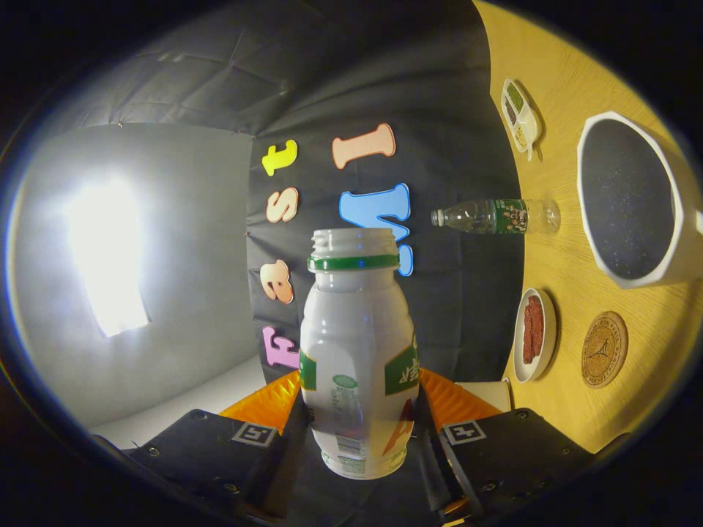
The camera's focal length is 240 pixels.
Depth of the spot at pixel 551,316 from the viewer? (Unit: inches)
9.7 in
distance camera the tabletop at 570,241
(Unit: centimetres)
23.5 cm
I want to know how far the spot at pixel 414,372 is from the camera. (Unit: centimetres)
9.5 cm
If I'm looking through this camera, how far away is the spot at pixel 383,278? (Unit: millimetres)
93 mm
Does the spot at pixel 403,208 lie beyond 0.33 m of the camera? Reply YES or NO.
YES
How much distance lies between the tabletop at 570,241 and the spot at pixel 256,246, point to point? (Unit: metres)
1.277 m
